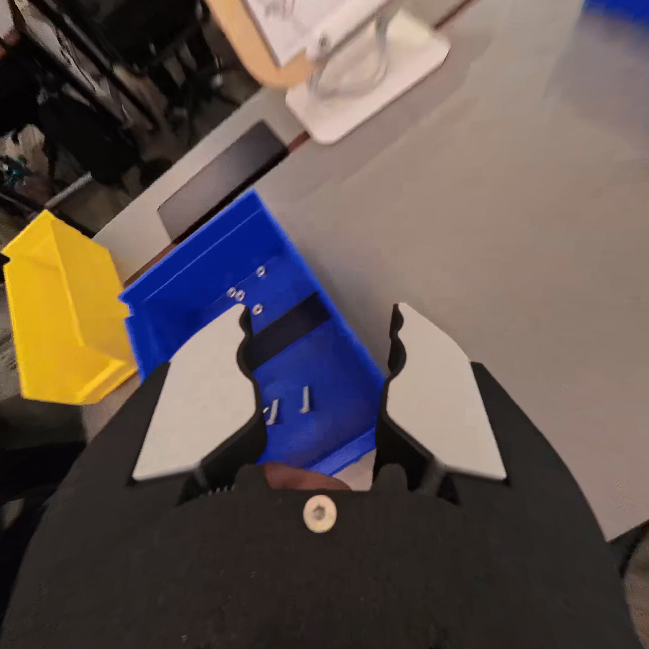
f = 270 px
**What distance is the point at (356, 254) from the camera at? In centimeters, please.**
35.9

**What distance is the point at (11, 484) from the camera at? In centimeters, please.**
40.0

**What distance is the point at (225, 460) from the camera at? In centimeters, please.**
6.5

